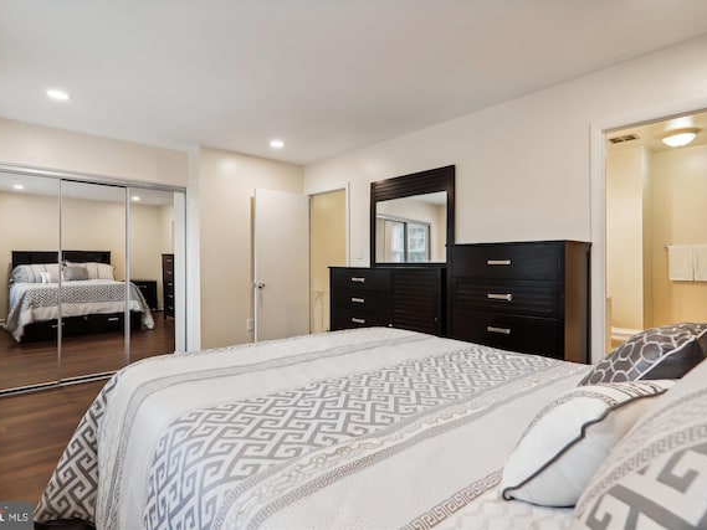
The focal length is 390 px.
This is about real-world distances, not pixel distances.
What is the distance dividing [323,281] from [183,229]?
1.97 metres

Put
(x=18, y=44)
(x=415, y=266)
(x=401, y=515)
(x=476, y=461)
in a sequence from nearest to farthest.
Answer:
(x=401, y=515) → (x=476, y=461) → (x=18, y=44) → (x=415, y=266)

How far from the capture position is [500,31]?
85.5 inches

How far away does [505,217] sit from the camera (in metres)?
3.14

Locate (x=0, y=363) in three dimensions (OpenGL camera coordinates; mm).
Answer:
(-3138, -872, -3385)

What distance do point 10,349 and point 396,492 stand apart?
13.7 feet

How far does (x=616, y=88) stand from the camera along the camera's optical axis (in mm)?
2568

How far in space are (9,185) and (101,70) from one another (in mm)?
1750

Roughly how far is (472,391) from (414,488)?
0.65m

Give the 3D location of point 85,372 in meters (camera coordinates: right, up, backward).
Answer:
(-2.67, -1.08, -3.81)

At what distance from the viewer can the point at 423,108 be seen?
325 centimetres

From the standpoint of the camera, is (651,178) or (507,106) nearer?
(507,106)

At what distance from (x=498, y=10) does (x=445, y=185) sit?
1.65 m

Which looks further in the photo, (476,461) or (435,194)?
(435,194)

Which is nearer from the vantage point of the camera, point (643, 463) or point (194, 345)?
point (643, 463)

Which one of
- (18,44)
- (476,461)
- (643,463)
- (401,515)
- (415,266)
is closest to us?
(643,463)

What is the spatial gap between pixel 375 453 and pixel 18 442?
280 cm

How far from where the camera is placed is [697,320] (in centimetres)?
412

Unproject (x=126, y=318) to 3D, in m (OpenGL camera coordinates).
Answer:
(-2.40, -0.56, -4.05)

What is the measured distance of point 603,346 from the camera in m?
2.65

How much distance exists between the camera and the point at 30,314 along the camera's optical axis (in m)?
3.53

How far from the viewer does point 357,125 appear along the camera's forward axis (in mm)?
3646

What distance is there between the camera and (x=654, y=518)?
0.37 metres
